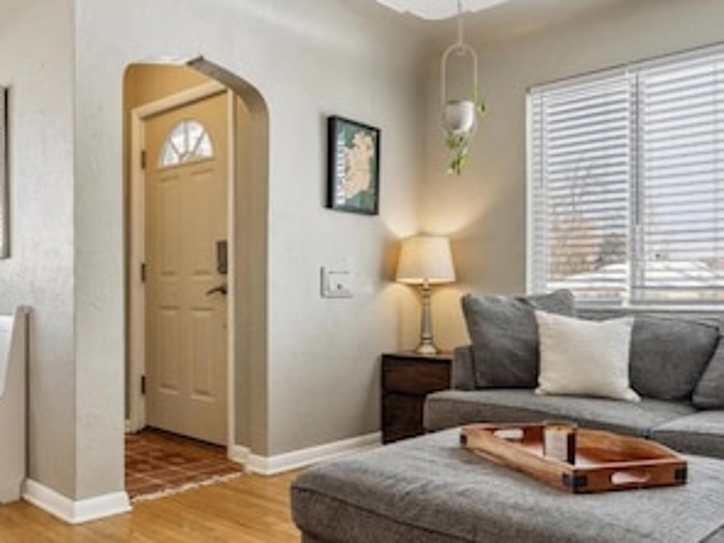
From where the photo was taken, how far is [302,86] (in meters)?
3.87

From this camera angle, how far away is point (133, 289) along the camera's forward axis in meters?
4.57

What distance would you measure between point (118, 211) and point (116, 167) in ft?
0.62

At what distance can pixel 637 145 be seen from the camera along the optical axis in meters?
3.90

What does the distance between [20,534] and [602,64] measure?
363 cm

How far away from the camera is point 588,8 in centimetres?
400

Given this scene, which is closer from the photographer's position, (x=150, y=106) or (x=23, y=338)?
(x=23, y=338)

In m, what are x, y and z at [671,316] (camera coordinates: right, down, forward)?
(1.46, 0.23, 3.58)

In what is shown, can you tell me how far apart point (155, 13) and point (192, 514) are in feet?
7.20

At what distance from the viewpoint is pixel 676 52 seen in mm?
3770

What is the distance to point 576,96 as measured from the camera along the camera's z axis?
412 cm

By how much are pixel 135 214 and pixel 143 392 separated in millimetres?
1208

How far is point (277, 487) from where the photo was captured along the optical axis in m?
3.33

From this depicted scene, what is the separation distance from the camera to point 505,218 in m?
4.25

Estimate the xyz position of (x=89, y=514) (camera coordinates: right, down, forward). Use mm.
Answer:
(-1122, 998, 2713)

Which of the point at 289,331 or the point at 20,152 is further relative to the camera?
the point at 289,331

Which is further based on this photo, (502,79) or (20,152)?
(502,79)

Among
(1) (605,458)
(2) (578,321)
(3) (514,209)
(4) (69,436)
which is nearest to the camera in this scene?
(1) (605,458)

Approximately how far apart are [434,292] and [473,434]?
2564mm

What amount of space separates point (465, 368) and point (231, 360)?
1.28 m

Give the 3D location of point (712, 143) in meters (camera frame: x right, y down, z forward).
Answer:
(1.67, -0.61, 3.68)

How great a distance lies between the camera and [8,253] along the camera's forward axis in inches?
126

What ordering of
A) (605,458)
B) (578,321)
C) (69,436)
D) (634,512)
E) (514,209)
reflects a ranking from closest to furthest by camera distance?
1. (634,512)
2. (605,458)
3. (69,436)
4. (578,321)
5. (514,209)
